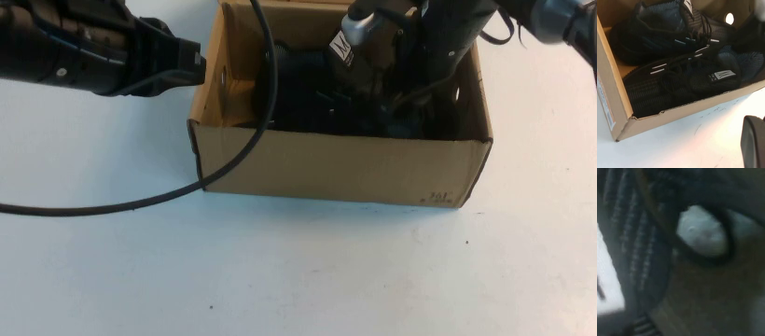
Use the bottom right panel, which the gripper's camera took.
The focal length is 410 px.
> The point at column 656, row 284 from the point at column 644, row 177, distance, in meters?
0.035 m.
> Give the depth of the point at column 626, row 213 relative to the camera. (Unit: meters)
0.126 m.
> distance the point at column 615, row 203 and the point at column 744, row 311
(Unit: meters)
0.059 m.
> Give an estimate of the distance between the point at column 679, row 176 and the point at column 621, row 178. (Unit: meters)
0.020 m.
